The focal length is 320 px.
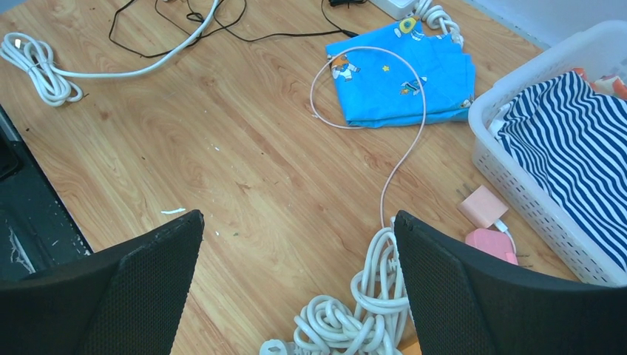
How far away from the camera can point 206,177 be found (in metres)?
0.451

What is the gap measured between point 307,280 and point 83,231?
12.26 inches

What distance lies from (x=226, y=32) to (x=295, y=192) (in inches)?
12.66

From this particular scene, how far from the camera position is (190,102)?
1.645 ft

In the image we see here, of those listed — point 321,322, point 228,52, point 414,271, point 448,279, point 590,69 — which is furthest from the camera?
point 228,52

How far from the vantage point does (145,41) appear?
55.4cm

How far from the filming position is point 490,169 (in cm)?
39.7

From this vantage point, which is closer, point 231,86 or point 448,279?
point 448,279

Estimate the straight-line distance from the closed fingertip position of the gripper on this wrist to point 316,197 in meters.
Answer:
0.284

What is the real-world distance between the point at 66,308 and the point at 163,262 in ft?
0.138

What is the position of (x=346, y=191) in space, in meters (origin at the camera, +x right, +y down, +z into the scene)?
(0.049, 0.021, 0.434)

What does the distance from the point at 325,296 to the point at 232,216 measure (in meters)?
0.162

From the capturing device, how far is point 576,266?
35.7 cm

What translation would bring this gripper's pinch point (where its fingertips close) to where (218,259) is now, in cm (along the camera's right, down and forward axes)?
(-11.2, 8.8, 25.7)

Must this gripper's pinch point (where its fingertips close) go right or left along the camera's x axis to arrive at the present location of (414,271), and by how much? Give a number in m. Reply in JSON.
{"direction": "right", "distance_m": 0.045}

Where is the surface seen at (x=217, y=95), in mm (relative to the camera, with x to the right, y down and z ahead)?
(-148, -127, 504)

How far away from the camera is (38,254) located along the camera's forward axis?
1.368 ft

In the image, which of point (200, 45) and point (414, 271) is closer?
point (414, 271)

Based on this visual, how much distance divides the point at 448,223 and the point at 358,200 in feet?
0.389

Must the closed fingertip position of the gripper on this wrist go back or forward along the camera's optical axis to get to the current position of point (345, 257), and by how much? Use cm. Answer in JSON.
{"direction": "forward", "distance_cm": 25.2}

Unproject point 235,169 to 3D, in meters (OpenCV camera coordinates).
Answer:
(-0.107, -0.008, 0.454)

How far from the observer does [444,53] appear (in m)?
0.483

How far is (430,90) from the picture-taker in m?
0.462

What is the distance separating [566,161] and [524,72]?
0.124 m

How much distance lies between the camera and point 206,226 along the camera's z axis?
424mm

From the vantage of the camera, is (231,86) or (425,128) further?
(231,86)

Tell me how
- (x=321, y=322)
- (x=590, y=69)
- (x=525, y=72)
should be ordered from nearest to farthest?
(x=321, y=322) → (x=525, y=72) → (x=590, y=69)
